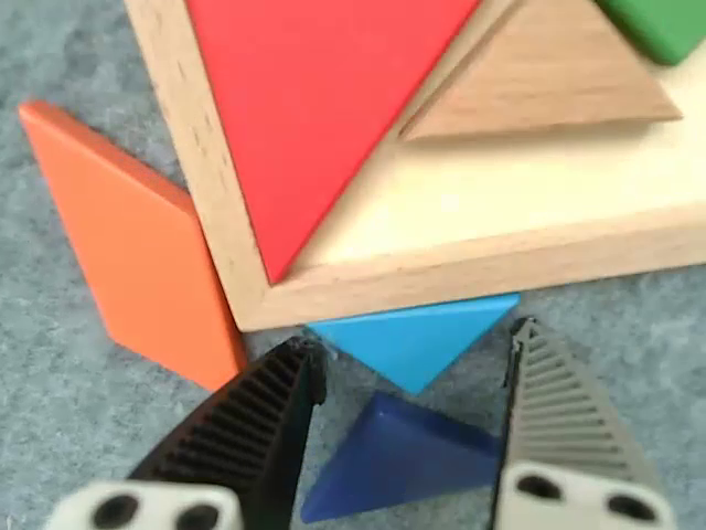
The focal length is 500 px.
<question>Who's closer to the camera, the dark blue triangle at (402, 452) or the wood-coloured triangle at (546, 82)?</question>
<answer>wood-coloured triangle</answer>
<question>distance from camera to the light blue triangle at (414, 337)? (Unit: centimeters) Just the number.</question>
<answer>11.0</answer>
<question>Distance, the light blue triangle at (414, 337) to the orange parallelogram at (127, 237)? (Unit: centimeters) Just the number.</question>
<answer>6.2</answer>
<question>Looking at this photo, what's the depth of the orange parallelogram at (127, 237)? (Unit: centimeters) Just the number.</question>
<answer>9.7</answer>
